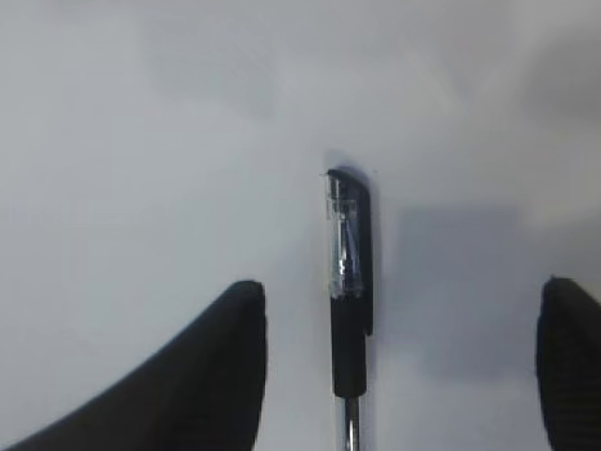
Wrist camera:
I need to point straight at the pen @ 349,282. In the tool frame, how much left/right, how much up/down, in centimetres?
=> Left by 1.5 cm and down by 3.1 cm.
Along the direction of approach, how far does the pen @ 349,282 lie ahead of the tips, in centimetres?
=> 6.4 cm.
